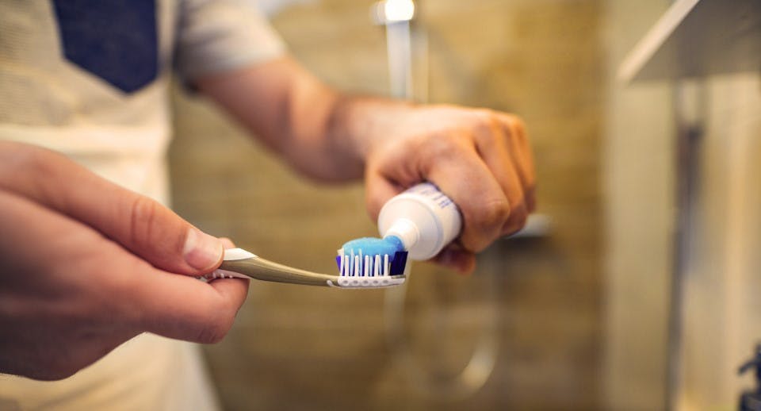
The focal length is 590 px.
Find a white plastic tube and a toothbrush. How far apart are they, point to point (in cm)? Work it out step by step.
White plastic tube: pixel (421, 220), depth ~ 28.9 cm
Toothbrush: pixel (304, 277), depth ~ 25.5 cm
Difference across the image ~ 5.8 cm
Depth difference = 28.9 - 25.5 = 3.4 cm
Distance = sqrt(difference across the image**2 + depth difference**2) = sqrt(5.8**2 + 3.4**2) = 6.7 cm
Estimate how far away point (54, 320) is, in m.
0.19
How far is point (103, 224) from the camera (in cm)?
20.1
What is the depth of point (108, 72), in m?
0.37
